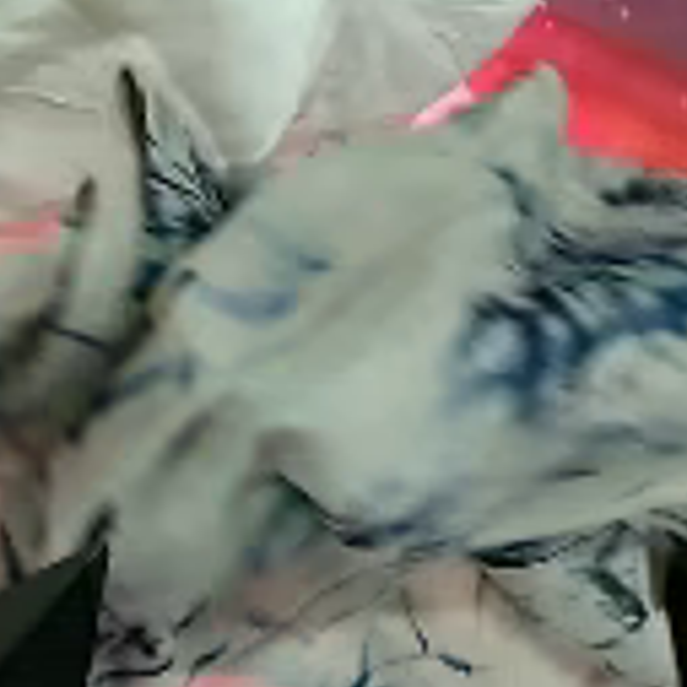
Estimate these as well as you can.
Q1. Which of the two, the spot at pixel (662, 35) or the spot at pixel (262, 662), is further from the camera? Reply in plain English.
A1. My answer is the spot at pixel (662, 35).

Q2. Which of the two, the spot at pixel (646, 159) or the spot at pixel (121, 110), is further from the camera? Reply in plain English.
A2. My answer is the spot at pixel (646, 159).

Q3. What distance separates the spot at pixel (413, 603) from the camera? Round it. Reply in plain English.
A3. Estimated at 16 inches.

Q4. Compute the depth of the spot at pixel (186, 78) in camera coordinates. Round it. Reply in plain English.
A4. The spot at pixel (186, 78) sits about 14 inches away.

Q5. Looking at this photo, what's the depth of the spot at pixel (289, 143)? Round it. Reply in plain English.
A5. Its depth is about 15 inches.

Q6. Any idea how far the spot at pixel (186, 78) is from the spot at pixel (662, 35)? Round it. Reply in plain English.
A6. It comes to 8 inches.

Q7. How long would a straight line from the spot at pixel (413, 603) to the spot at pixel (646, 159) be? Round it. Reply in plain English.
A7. About 7 inches apart.

